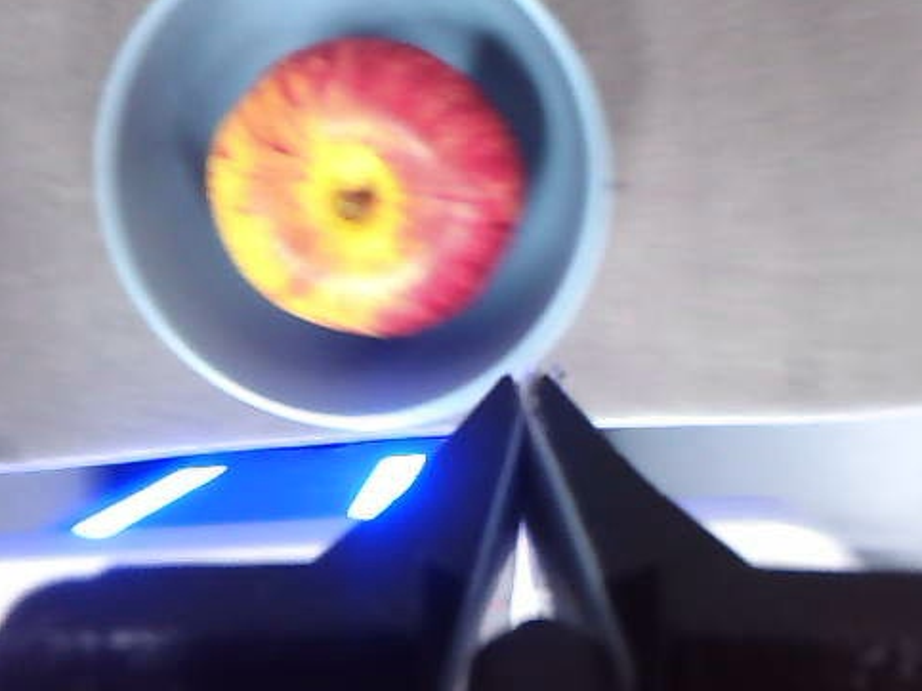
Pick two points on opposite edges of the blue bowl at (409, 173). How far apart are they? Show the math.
Real size: about 12.5 cm
Endpoints: (96, 173), (609, 173)
Size in pixels = 609 - 96 = 513 px
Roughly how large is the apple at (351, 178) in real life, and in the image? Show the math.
Real size: about 7.2 cm
Endpoints: (227, 116), (501, 253)
Size in pixels = sqrt((501 - 227)^2 + (253 - 116)^2) = 306 px
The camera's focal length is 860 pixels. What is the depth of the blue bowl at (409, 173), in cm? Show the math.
Distance = focal length * real size / size in pixels = 860 * 12.5 / 513 = 21.0 cm
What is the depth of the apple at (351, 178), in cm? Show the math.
Distance = focal length * real size / size in pixels = 860 * 7.2 / 306 = 20.2 cm
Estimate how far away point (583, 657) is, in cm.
6.7
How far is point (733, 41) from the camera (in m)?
0.260
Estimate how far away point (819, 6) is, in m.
0.259
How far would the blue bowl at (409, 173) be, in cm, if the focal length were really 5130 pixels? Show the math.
Distance = focal length * real size / size in pixels = 5130 * 12.5 / 513 = 125.0 cm
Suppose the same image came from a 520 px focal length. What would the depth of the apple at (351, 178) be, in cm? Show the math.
Distance = focal length * real size / size in pixels = 520 * 7.2 / 306 = 12.2 cm
